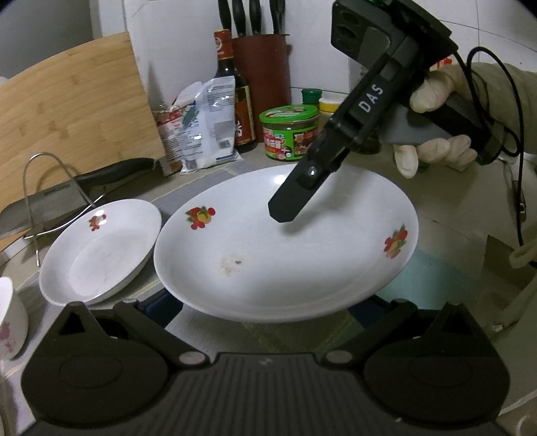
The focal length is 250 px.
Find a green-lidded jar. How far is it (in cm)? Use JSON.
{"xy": [289, 134], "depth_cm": 38.5}
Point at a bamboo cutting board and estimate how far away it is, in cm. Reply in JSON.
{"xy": [74, 101], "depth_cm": 26.3}
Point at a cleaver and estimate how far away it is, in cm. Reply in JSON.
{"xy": [50, 201], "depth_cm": 26.2}
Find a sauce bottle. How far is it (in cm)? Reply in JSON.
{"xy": [239, 101], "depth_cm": 40.4}
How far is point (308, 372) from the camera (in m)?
0.054
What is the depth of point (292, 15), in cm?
37.9
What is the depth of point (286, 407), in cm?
4.3
